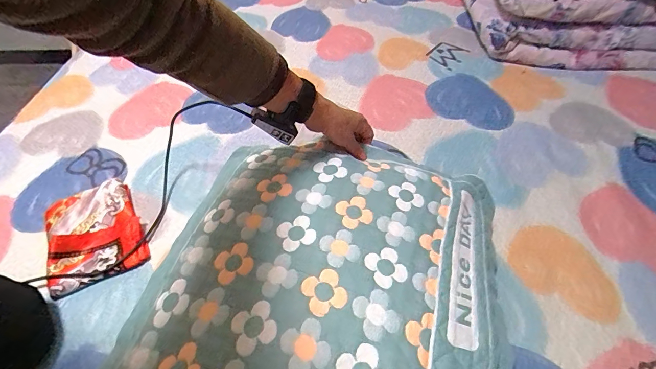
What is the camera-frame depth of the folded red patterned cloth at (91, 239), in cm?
53.7
